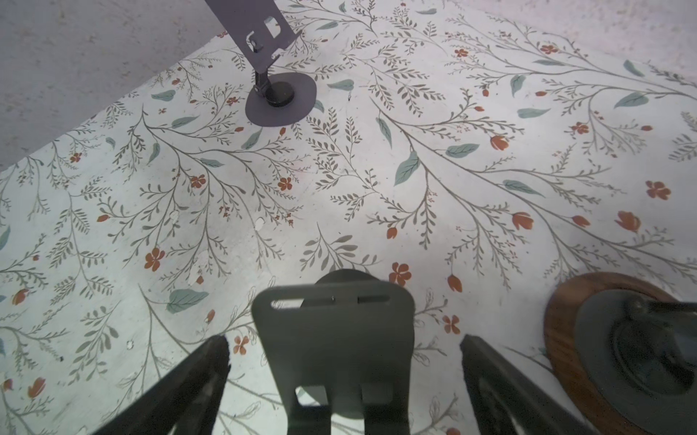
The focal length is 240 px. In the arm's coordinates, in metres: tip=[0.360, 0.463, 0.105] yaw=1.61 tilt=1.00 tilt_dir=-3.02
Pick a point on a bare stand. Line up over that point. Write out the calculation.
Bare stand: at (331, 320)
Going straight down, the gripper lands at: (343, 349)
Error right in the picture ≈ -0.002 m
Error up in the picture ≈ 0.008 m
Picture right, in the arm's axes = (cos(yaw), sin(yaw)) = (cos(1.61), sin(1.61)) = (-0.039, 0.999)
Picture up, in the arm's axes = (-sin(yaw), cos(yaw)) = (-0.999, -0.039)
Move = error right × picture right + error up × picture up = -0.002 × (-0.039, 0.999) + 0.008 × (-0.999, -0.039) = (-0.008, -0.002) m
Target = tip + move = (0.360, 0.463) + (-0.008, -0.002) = (0.352, 0.461) m
Length of the move = √((-0.008)² + (-0.002)²) = 0.008 m
Lined up before the move (within 0.02 m)? 0.008 < 0.02, so yes
